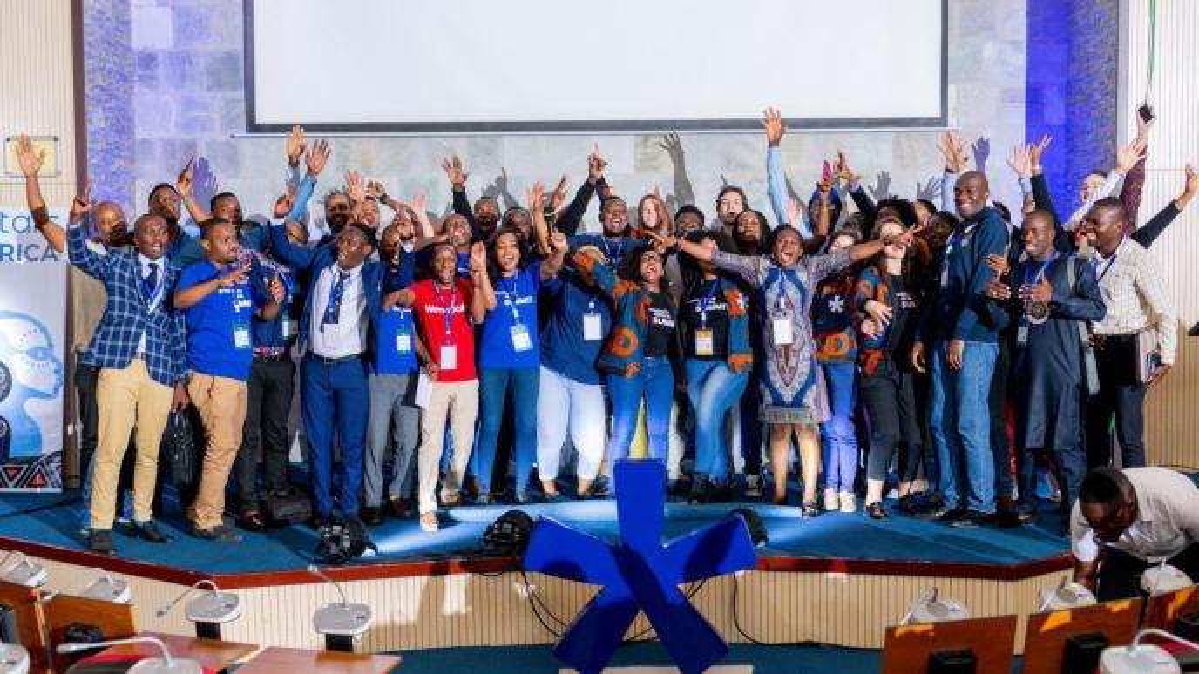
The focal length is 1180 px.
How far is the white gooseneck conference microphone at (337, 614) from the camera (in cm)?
306.8
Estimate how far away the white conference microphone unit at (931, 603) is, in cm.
300.6
